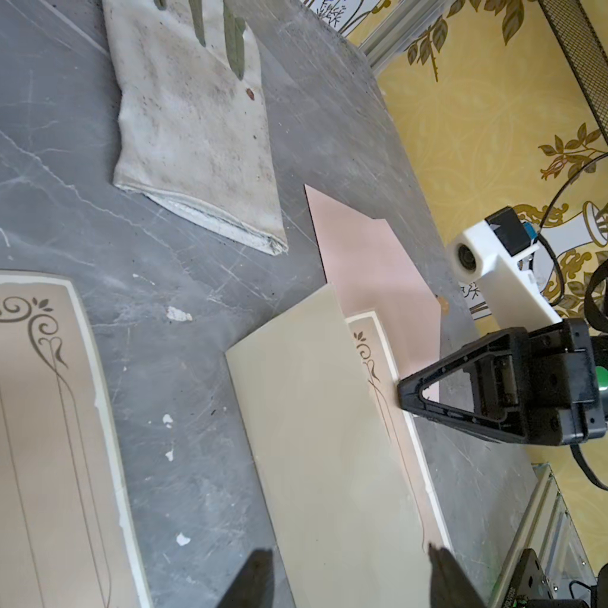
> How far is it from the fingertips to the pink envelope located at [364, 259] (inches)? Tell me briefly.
The fingertips are 13.9 inches from the pink envelope located at [364, 259].
